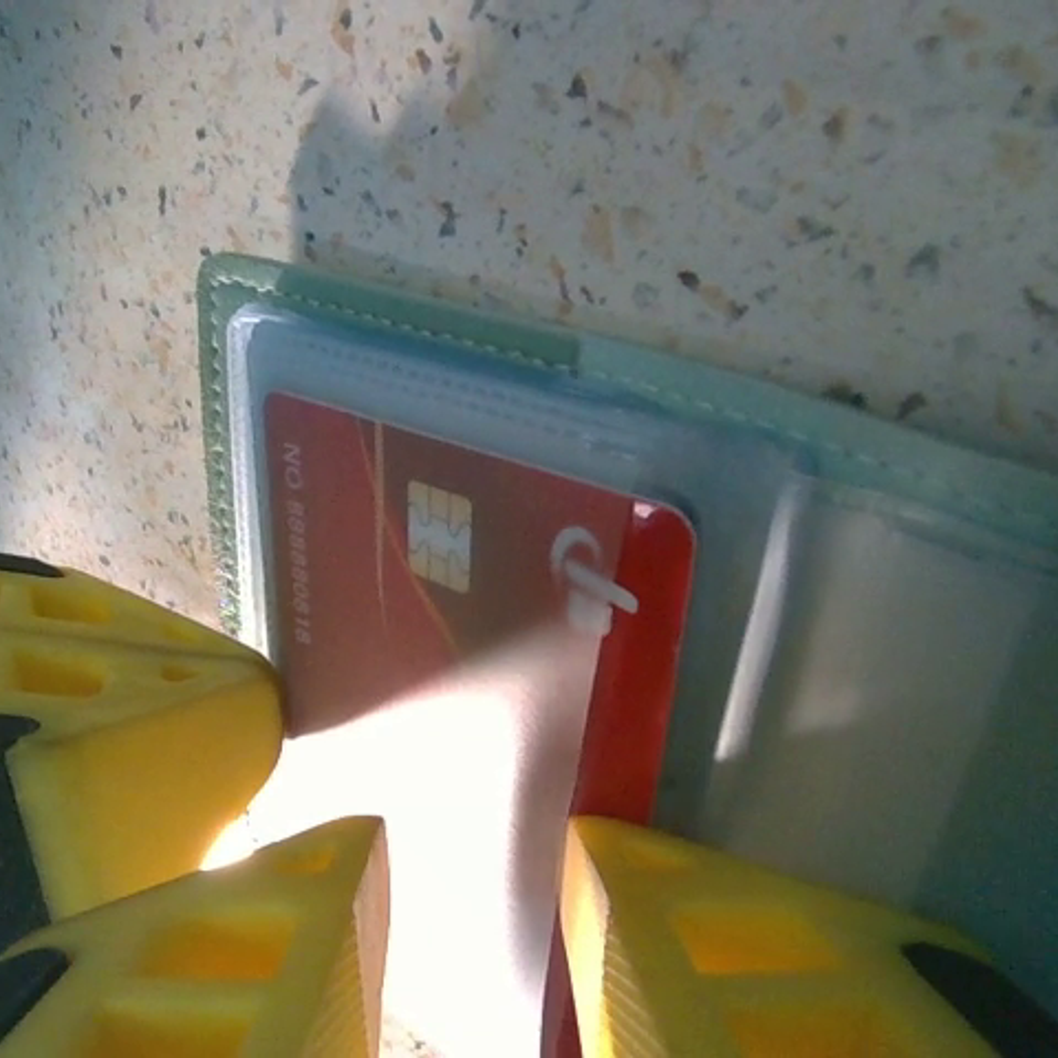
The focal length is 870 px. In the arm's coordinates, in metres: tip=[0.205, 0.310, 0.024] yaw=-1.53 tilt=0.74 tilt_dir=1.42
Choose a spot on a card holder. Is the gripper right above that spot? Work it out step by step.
Card holder: at (920, 717)
Where the gripper would land: (513, 832)
Offset right in the picture ≈ 0.037 m
Offset up in the picture ≈ 0.028 m
Picture right, in the arm's axes = (cos(yaw), sin(yaw)) = (cos(-1.53), sin(-1.53)) = (0.041, -0.999)
Picture up, in the arm's axes = (-sin(yaw), cos(yaw)) = (0.999, 0.041)
Move = offset right · picture right + offset up · picture up = 0.037 · (0.041, -0.999) + 0.028 · (0.999, 0.041) = (0.029, -0.036) m
Goal = tip + move = (0.205, 0.310) + (0.029, -0.036) = (0.234, 0.274) m
Length of the move = √(0.029² + (-0.036)²) = 0.046 m
Lined up (within 0.02 m)? 0.046 ≥ 0.02, so no
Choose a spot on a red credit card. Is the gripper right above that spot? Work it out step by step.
Red credit card: at (479, 611)
Where the gripper would land: (513, 832)
Offset right in the picture ≈ -0.004 m
Offset up in the picture ≈ 0.026 m
Picture right, in the arm's axes = (cos(yaw), sin(yaw)) = (cos(-1.53), sin(-1.53)) = (0.041, -0.999)
Picture up, in the arm's axes = (-sin(yaw), cos(yaw)) = (0.999, 0.041)
Move = offset right · picture right + offset up · picture up = -0.004 · (0.041, -0.999) + 0.026 · (0.999, 0.041) = (0.026, 0.005) m
Goal = tip + move = (0.205, 0.310) + (0.026, 0.005) = (0.231, 0.315) m
Length of the move = √(0.026² + 0.005²) = 0.026 m
Lined up (within 0.02 m)? 0.026 ≥ 0.02, so no
